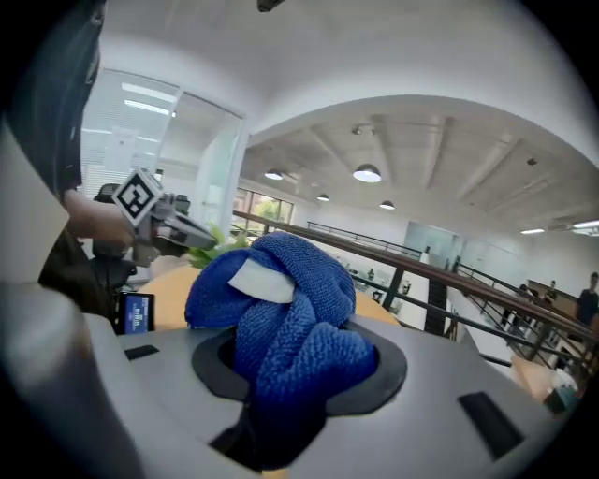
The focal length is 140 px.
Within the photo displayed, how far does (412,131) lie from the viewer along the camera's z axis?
2259 millimetres

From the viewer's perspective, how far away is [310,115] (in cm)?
116.8

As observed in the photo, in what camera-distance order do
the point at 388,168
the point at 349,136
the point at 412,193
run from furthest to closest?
1. the point at 412,193
2. the point at 388,168
3. the point at 349,136

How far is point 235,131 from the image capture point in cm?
163.0

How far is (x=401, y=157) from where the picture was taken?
344.1 cm

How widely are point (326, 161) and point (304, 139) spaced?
4.333 ft

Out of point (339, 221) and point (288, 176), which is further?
point (339, 221)

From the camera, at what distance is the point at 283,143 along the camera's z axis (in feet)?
13.51

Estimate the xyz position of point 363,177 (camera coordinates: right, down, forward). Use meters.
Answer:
(1.229, -1.233, 2.505)

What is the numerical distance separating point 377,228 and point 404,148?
3572 millimetres

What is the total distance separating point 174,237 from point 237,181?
6.438 ft

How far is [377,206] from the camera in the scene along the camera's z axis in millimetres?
5800

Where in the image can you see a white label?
(255,281)

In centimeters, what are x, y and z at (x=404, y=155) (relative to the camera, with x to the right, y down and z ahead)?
(310.4, -252.5, 329.4)

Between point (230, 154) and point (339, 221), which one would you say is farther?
point (339, 221)

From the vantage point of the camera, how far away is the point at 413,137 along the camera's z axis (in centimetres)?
242.2

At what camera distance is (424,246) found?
4.79 m

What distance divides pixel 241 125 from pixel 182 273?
2083mm
